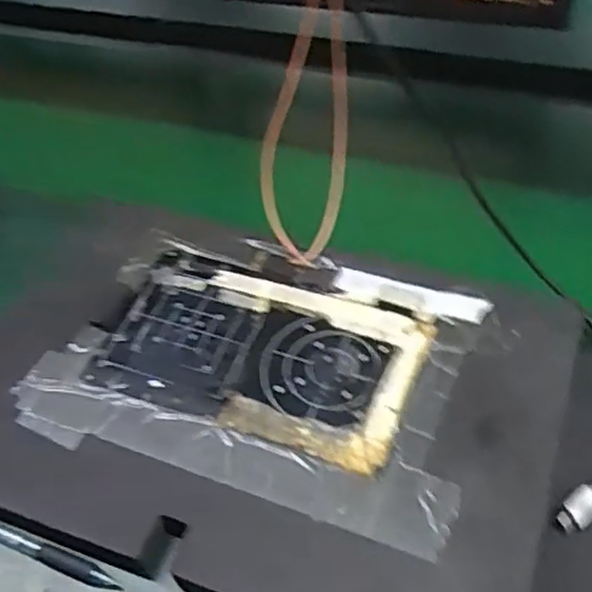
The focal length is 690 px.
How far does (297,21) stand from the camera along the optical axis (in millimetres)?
744

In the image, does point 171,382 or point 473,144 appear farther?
point 473,144

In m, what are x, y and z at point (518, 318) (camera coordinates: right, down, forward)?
(0.149, 0.015, 0.473)

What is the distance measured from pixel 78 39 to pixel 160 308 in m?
0.477

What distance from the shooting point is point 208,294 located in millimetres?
498

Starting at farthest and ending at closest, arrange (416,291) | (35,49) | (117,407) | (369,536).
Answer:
(35,49)
(416,291)
(117,407)
(369,536)

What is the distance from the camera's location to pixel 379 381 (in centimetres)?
44.2

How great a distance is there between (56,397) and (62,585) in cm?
11.7

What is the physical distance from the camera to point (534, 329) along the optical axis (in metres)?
0.468

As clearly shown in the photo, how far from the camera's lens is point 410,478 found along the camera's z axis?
0.401m

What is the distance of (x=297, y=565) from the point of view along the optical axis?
37.6cm

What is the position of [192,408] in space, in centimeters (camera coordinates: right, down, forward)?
(-6.6, 7.1, 43.5)

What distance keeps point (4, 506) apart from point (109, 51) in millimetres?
586

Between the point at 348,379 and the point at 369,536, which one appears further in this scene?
the point at 348,379

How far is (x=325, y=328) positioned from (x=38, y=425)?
0.648ft

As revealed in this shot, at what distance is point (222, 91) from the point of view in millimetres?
819

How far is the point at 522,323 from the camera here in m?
0.470

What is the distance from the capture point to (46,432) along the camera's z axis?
42.8cm

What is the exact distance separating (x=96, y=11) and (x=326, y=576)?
0.717 m

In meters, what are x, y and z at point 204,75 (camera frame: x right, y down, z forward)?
(-0.105, -0.252, 0.810)

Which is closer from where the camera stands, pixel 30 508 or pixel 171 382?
pixel 30 508

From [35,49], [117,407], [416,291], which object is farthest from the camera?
[35,49]

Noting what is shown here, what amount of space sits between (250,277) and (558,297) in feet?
0.700
